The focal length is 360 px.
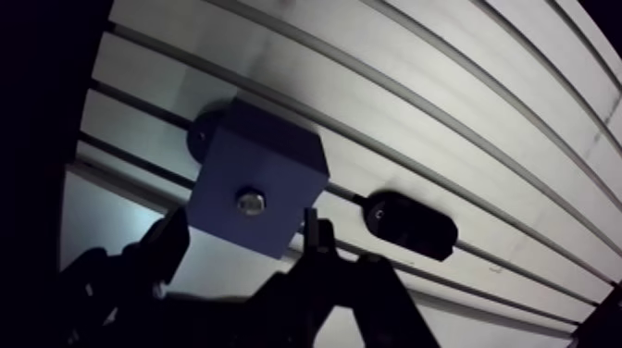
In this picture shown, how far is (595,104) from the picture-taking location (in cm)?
27.4

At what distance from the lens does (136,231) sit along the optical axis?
302mm

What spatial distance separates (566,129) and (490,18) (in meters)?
0.147

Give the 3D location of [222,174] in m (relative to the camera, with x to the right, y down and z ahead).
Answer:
(-0.052, -0.006, 0.214)

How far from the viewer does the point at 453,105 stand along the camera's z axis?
0.894 feet

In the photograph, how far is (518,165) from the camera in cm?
31.1

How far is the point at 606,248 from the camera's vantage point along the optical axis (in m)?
0.378

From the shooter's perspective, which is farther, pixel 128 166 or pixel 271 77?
pixel 128 166

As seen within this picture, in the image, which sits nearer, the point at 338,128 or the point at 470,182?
the point at 338,128

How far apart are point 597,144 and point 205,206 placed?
0.401m

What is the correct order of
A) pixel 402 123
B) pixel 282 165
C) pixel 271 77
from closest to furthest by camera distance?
pixel 282 165 < pixel 271 77 < pixel 402 123

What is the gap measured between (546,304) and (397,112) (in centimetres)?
39.7

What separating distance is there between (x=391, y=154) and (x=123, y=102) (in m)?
0.230

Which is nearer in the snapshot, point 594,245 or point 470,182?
point 470,182

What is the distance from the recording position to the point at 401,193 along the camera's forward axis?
31.0 cm

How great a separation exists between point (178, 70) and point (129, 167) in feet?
0.322

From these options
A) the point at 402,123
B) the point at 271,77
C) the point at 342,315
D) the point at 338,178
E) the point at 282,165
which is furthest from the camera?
the point at 342,315

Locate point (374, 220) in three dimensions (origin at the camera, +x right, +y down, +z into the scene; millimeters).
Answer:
(59, 33, 310)

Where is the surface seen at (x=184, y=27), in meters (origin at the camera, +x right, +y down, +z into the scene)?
(-0.090, -0.115, 0.232)

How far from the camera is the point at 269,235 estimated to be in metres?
0.238

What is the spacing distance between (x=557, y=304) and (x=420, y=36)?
460 millimetres

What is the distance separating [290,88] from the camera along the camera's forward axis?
0.260m

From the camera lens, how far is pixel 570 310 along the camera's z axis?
44.1 centimetres
